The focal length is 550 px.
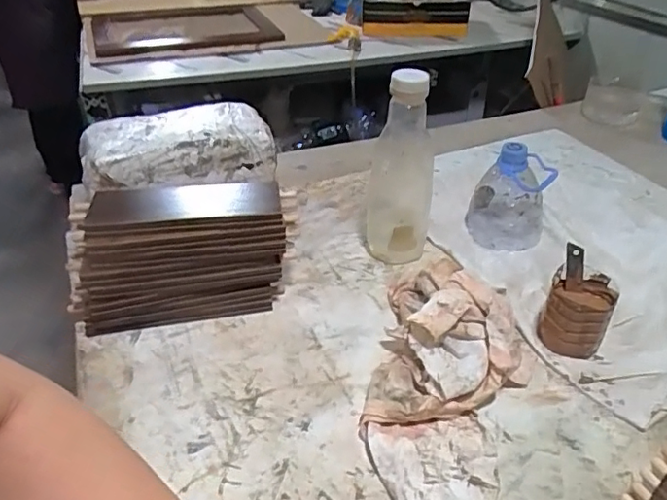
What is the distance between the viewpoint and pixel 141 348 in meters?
0.577

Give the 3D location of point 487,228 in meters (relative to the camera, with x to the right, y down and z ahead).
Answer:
(0.207, -0.029, 0.733)

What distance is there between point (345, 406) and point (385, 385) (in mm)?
41

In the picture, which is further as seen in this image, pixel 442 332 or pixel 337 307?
pixel 337 307

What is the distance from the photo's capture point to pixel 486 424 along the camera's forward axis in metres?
0.489

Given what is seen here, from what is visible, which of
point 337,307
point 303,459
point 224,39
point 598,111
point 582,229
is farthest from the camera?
point 224,39

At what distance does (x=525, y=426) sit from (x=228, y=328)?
1.032ft

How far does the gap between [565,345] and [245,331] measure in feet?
1.081

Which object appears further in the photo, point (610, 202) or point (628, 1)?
point (628, 1)

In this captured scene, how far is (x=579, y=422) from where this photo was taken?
489 mm

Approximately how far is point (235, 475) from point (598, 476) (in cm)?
29.7

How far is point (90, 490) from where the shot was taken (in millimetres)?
296

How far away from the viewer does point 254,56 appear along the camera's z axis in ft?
5.328

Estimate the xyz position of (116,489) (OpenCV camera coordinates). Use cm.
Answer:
(-11.4, 12.6, 30.0)

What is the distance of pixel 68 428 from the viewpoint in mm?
306

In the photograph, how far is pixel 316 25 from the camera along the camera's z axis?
2006 millimetres

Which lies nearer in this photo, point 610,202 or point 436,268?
point 436,268

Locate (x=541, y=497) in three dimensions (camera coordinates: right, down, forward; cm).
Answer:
(16.5, 19.7, 43.4)

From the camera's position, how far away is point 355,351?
0.567 meters

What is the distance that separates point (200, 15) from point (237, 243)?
1845 millimetres

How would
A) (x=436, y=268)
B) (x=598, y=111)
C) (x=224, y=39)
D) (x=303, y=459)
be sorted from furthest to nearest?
1. (x=224, y=39)
2. (x=598, y=111)
3. (x=436, y=268)
4. (x=303, y=459)

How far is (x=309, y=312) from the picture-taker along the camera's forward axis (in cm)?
62.1

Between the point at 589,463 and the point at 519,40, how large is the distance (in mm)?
1421
